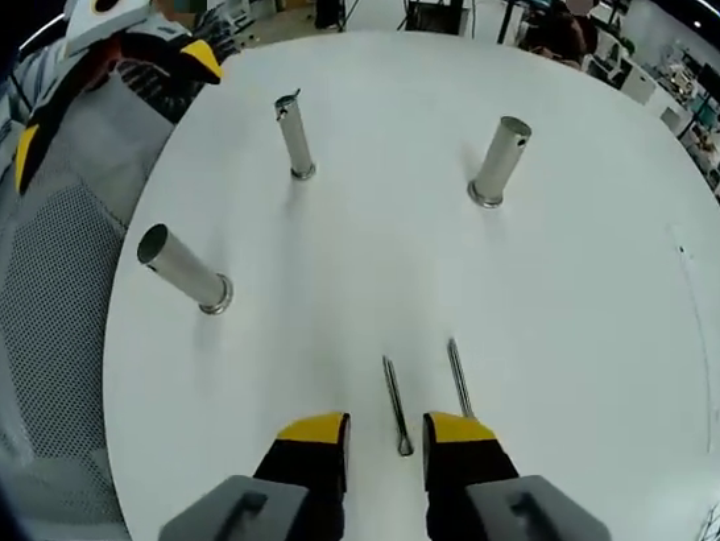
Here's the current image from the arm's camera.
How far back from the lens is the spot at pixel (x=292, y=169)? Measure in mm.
about 194 millimetres
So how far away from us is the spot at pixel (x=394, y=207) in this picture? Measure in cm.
about 17.6 centimetres
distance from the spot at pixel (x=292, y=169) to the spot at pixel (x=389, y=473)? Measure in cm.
about 20.3 centimetres
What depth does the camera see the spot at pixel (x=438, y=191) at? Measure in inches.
about 7.2 inches
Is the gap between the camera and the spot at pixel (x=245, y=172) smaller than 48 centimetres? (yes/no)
yes
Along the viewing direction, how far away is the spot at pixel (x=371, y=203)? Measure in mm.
about 178 millimetres
